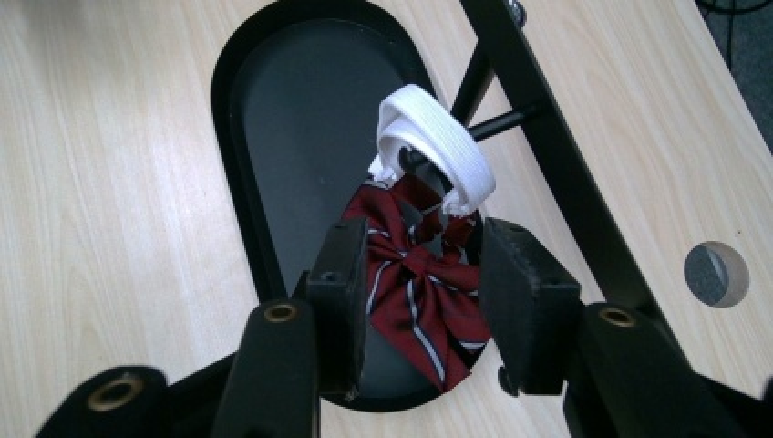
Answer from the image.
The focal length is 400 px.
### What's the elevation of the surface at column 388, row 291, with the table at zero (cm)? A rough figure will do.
2

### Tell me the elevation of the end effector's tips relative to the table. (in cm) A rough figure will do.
18

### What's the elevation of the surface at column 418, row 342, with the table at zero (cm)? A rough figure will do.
4

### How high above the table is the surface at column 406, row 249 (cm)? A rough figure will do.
4

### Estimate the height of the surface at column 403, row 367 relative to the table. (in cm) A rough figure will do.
0

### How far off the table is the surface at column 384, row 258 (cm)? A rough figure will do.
3

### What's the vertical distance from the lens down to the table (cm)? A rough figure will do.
29

